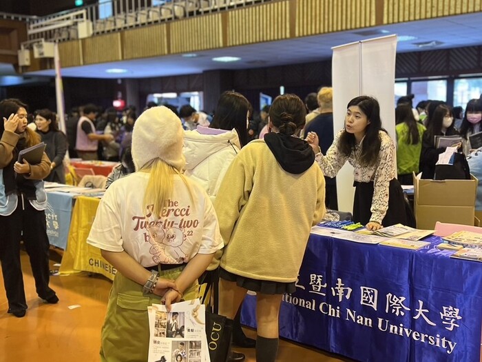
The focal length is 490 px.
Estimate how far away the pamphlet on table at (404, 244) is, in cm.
247.3
